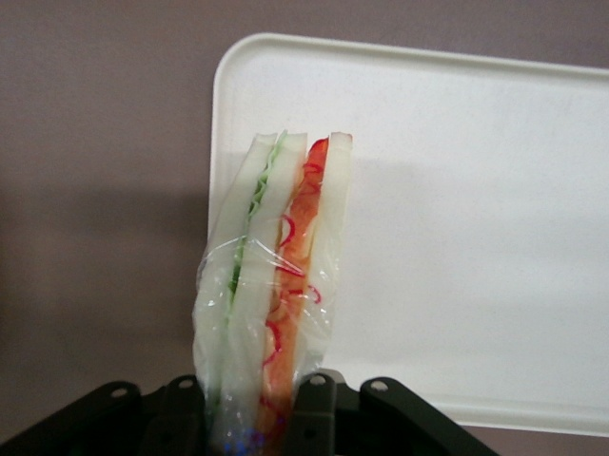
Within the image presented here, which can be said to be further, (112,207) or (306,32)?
(112,207)

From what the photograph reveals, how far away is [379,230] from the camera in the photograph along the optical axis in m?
0.265

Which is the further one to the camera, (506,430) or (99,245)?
(506,430)

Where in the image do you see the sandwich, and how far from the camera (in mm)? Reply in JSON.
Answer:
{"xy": [277, 275], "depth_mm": 117}

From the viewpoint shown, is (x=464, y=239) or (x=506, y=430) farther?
(x=506, y=430)

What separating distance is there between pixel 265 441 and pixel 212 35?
237mm

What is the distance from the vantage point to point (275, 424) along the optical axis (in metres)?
0.100

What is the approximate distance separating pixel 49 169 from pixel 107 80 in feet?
0.251

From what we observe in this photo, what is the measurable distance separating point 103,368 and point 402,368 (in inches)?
9.43

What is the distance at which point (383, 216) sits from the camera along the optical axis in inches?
10.35

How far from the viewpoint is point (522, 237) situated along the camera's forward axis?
0.873ft

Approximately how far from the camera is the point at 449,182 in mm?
257

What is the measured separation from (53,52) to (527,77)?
1.024 feet

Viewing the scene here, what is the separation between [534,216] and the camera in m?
0.263

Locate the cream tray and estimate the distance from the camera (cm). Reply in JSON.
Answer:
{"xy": [457, 238], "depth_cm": 26.7}

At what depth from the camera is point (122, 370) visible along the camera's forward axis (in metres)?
0.296

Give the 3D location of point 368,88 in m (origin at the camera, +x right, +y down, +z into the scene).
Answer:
(0.041, -0.095, 0.243)

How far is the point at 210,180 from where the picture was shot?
25.6 centimetres

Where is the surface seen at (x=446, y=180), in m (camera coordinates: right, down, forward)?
(0.097, -0.036, 0.257)
